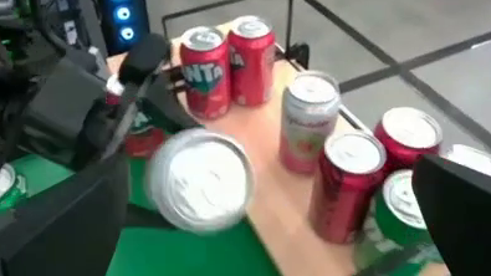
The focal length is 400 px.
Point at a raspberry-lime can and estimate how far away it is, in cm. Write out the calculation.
Position in the image: (204, 42)
Edges: (202, 26), (209, 118)
Size in the image = sqrt((209 - 202)**2 + (118 - 26)**2) = 92 px
Actual size ~ 12.7 cm
Distance from the camera = focal length * actual size / size in the image = 400 * 12.7 / 92 = 55.2 cm
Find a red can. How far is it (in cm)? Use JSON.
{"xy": [351, 173], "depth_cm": 36.0}
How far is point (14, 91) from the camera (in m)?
0.289
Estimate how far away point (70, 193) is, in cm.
7.9
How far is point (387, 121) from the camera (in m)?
0.403
